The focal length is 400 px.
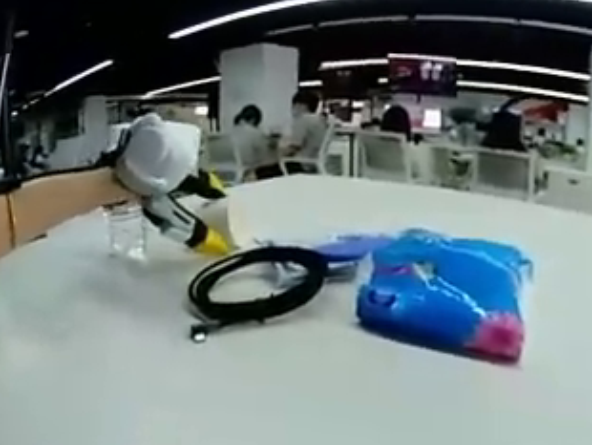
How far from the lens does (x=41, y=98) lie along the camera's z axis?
15.363ft

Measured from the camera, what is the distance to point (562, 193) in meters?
2.56

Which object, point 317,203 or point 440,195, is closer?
point 317,203

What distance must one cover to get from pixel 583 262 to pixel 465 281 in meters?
0.36

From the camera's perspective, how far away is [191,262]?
0.49 m

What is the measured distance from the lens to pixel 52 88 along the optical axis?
15.503 feet

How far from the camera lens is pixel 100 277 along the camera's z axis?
17.80 inches

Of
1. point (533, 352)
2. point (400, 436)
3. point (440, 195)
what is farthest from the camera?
point (440, 195)

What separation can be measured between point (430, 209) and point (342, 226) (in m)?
0.26

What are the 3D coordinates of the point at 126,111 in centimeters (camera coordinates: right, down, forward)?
(-233.8, -161.6, 515.1)

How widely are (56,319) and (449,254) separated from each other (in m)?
0.37

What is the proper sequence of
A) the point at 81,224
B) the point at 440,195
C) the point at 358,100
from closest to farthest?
the point at 81,224, the point at 440,195, the point at 358,100

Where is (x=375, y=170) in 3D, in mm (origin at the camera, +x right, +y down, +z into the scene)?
(577, -392, 2954)

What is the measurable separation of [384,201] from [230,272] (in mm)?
536

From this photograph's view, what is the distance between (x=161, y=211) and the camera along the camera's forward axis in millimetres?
431

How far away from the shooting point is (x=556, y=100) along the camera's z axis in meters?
4.34

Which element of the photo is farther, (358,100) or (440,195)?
(358,100)

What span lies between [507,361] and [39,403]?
0.34m

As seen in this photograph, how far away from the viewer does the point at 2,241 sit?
1.042 feet

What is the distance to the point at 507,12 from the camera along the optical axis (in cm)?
378.3

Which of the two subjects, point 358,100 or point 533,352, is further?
point 358,100

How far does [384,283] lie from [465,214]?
0.53 m

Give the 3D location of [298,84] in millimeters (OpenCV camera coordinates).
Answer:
(5, -1907, 5367)
